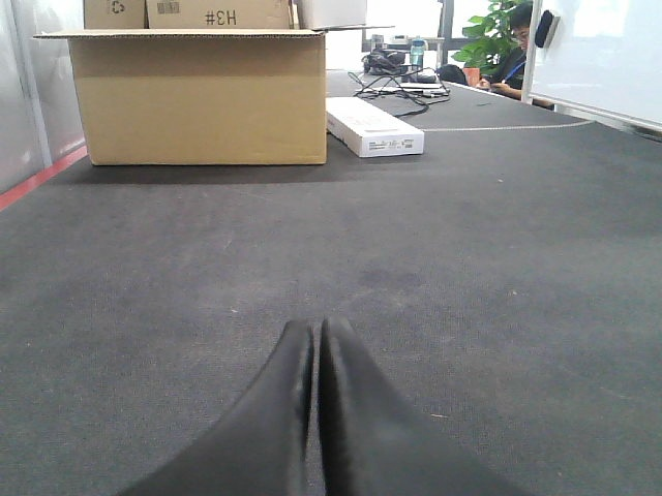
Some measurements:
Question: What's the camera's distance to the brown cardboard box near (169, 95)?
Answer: 92.0 centimeters

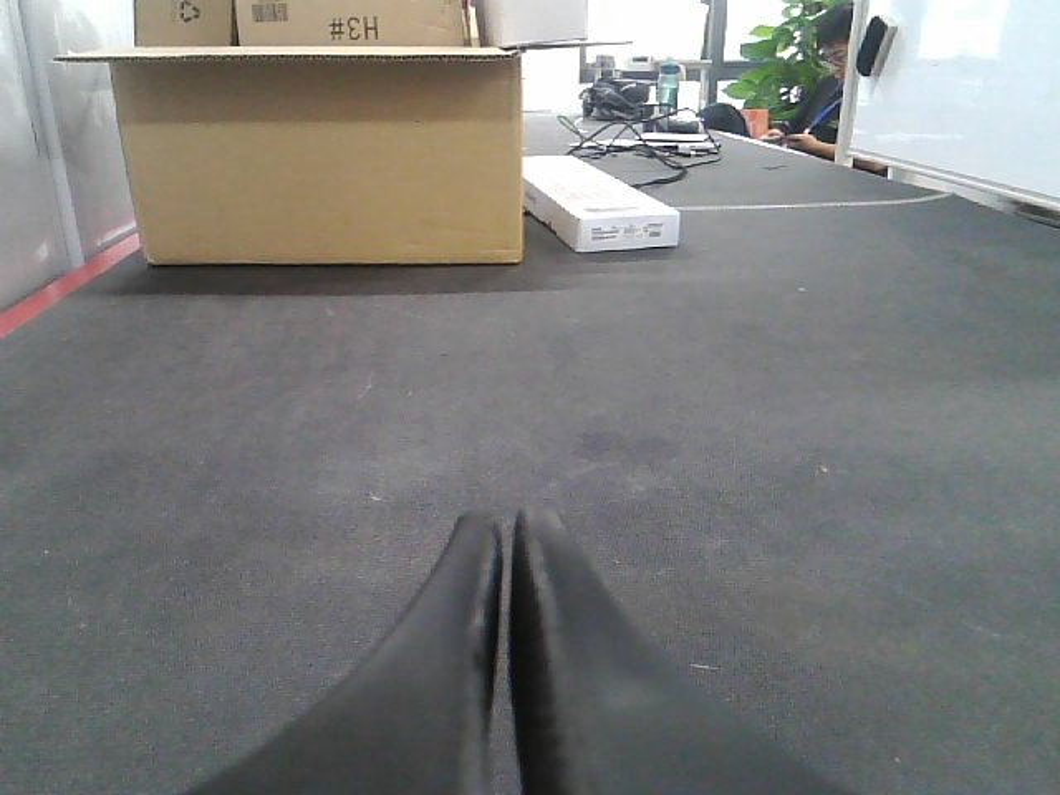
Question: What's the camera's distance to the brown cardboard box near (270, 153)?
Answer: 92.0 centimeters

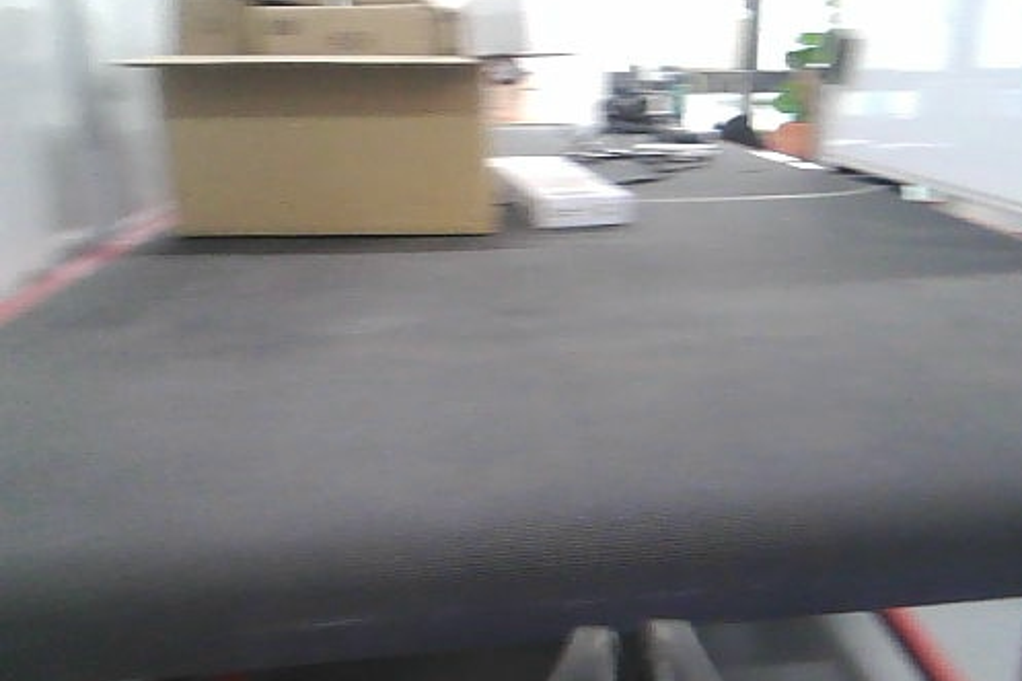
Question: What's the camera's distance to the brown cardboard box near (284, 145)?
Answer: 142.7 centimeters

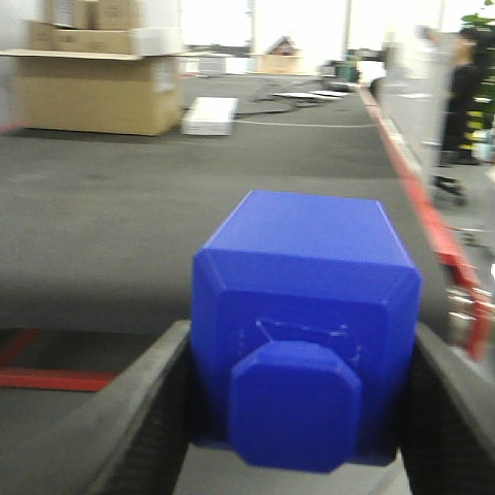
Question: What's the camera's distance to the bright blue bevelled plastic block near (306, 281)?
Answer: 9.8 centimeters

